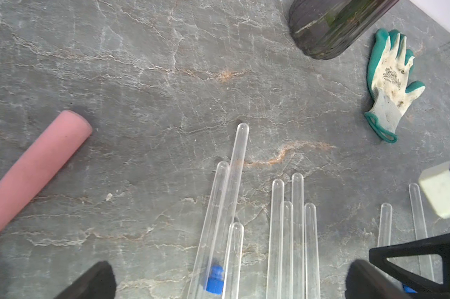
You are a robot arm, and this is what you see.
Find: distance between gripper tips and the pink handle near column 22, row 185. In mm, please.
About 153 mm straight-line.
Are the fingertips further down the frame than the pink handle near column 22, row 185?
Yes.
